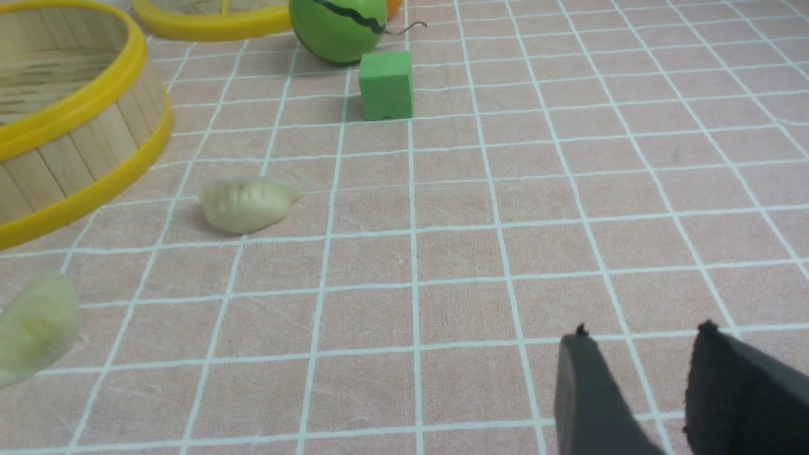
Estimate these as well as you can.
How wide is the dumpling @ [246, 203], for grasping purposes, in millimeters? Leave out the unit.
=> 32
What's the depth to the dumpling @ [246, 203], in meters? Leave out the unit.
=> 0.326
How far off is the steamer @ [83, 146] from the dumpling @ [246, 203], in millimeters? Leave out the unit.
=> 103
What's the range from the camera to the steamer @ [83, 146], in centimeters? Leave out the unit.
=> 33.4
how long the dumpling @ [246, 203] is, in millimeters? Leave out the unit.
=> 54
